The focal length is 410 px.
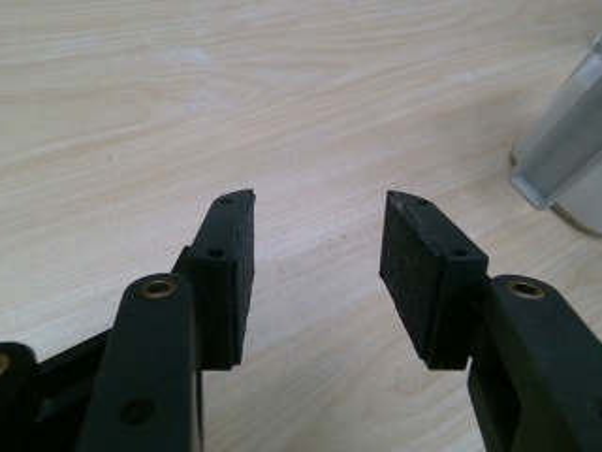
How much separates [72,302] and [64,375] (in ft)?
0.29

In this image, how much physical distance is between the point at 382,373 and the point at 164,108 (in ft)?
0.52

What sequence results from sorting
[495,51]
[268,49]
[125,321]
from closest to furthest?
[125,321] → [268,49] → [495,51]

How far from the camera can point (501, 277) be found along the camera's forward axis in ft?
0.26

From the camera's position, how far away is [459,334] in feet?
0.28

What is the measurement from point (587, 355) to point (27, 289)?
16.1 centimetres

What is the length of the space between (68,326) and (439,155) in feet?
0.63

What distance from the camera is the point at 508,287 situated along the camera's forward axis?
2.97 inches

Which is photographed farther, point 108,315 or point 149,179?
point 149,179

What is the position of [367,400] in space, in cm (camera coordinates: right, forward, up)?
(2.3, 14.3, -6.1)

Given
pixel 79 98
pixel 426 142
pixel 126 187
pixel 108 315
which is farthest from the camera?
pixel 426 142

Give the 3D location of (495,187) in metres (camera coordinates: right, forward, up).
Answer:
(0.103, 0.217, 0.020)

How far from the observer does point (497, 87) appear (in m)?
0.27

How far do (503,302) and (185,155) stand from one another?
155 mm

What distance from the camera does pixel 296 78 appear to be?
0.24m

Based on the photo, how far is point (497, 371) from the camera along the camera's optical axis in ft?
0.24

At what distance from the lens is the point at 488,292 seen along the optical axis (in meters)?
0.08

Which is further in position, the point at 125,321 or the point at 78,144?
the point at 78,144

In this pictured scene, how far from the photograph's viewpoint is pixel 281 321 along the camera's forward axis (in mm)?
153

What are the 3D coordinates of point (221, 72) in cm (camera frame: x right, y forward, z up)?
(-4.5, 22.8, 8.6)

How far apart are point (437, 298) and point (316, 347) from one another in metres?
0.08

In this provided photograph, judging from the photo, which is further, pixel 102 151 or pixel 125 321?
pixel 102 151

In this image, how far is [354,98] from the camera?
0.24m
